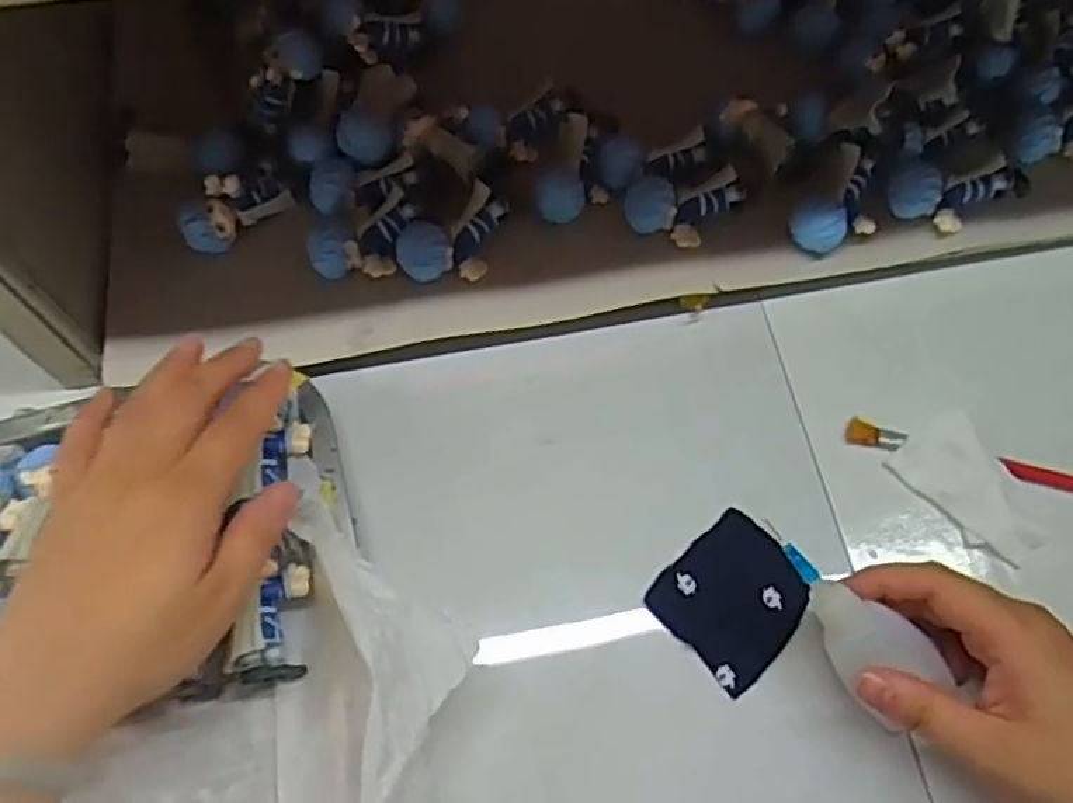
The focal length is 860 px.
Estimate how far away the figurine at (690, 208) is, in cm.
42.0
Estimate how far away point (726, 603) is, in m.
0.368
